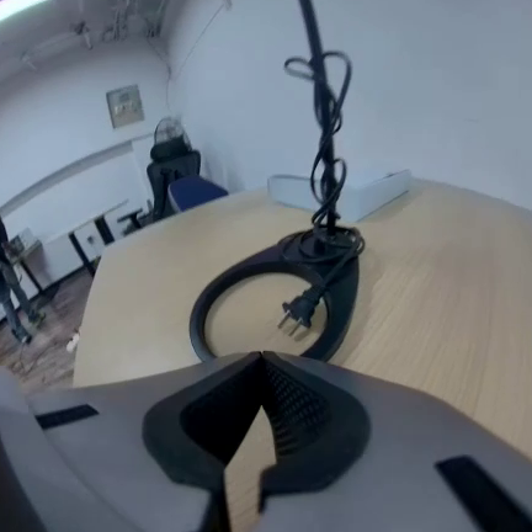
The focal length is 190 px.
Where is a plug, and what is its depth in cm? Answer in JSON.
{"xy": [302, 307], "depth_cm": 15.0}
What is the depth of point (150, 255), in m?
0.334
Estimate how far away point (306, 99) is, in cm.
75.3
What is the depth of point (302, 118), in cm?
84.1
